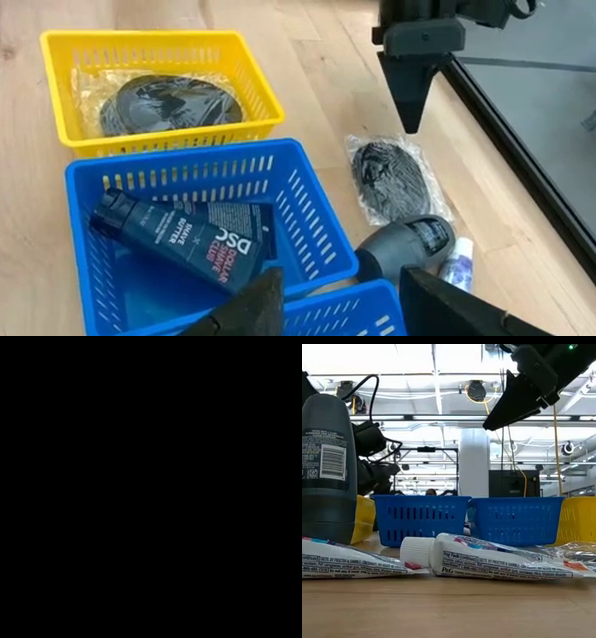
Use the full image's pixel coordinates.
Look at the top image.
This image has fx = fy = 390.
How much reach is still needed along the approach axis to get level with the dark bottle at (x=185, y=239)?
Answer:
About 11.1cm
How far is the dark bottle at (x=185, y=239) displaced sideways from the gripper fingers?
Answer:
8.0cm left
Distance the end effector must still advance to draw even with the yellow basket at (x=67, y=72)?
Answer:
About 21.1cm
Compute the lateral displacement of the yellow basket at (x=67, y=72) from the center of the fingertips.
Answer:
18.9cm left
